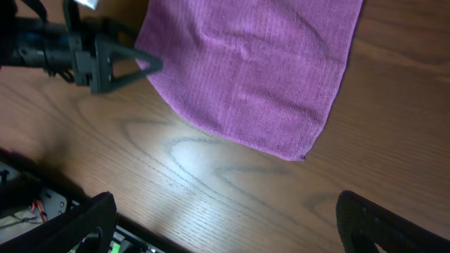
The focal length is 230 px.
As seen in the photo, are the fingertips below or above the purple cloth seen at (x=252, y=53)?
below
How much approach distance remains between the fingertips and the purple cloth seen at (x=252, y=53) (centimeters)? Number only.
27
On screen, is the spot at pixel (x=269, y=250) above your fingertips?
no
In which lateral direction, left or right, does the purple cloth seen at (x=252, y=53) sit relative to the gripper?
right
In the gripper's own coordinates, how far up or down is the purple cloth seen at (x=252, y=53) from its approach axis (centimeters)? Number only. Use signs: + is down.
-3
